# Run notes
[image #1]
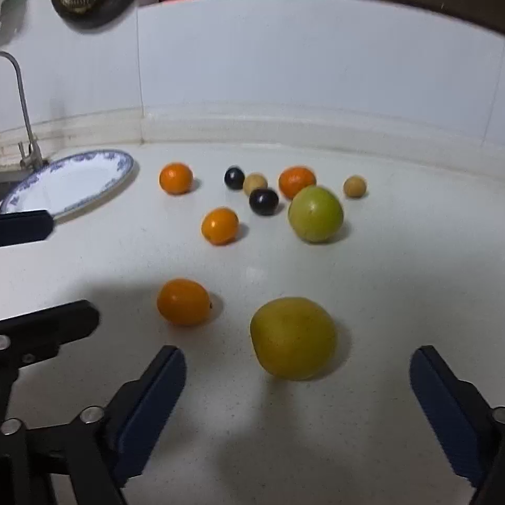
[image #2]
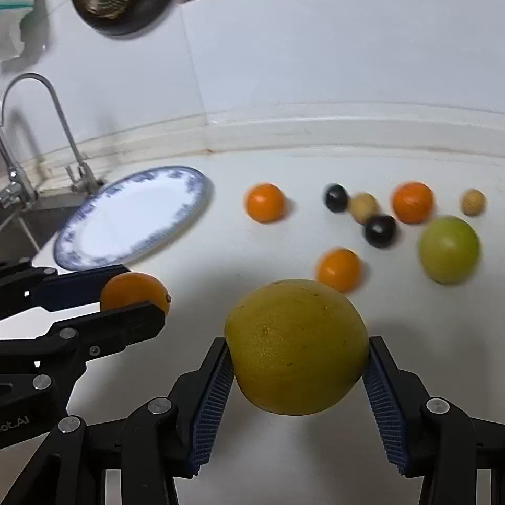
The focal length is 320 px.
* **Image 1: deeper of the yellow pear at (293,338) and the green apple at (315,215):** The green apple
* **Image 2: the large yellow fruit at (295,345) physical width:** 4.4cm
